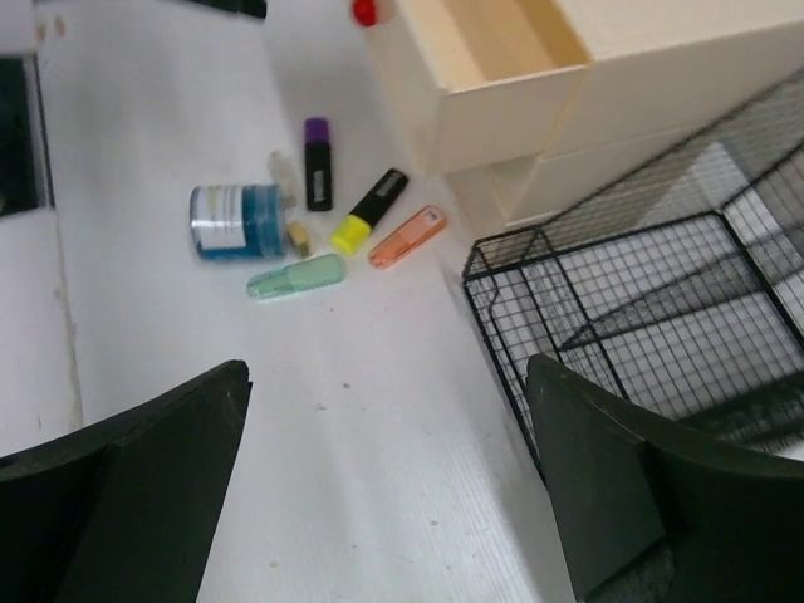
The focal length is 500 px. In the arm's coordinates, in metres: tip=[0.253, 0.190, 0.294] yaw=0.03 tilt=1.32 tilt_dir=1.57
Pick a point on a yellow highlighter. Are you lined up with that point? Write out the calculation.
Yellow highlighter: at (367, 214)
Spot straight below the gripper: (362, 475)
Gap right in the image ≈ -0.002 m
Gap up in the image ≈ 0.232 m
Image right, in the arm's axes = (cos(yaw), sin(yaw)) = (cos(0.03), sin(0.03)) = (1.000, 0.030)
Image up, in the arm's axes = (-sin(yaw), cos(yaw)) = (-0.030, 1.000)
Move = gap right * image right + gap up * image up = -0.002 * (1.000, 0.030) + 0.232 * (-0.030, 1.000) = (-0.009, 0.232) m
Goal = tip + move = (0.253, 0.190) + (-0.009, 0.232) = (0.244, 0.422) m
Distance to move = sqrt((-0.009)^2 + 0.232^2) = 0.232 m
Lined up (within 0.02 m)? 0.232 >= 0.02, so no
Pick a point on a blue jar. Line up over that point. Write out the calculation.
Blue jar: at (235, 220)
Spot straight below the gripper: (362, 475)
Gap right in the image ≈ -0.109 m
Gap up in the image ≈ 0.188 m
Image right, in the arm's axes = (cos(yaw), sin(yaw)) = (cos(0.03), sin(0.03)) = (1.000, 0.030)
Image up, in the arm's axes = (-sin(yaw), cos(yaw)) = (-0.030, 1.000)
Move = gap right * image right + gap up * image up = -0.109 * (1.000, 0.030) + 0.188 * (-0.030, 1.000) = (-0.115, 0.185) m
Goal = tip + move = (0.253, 0.190) + (-0.115, 0.185) = (0.138, 0.375) m
Distance to move = sqrt((-0.115)^2 + 0.185^2) = 0.218 m
Already lined up (within 0.02 m)? 0.218 >= 0.02, so no
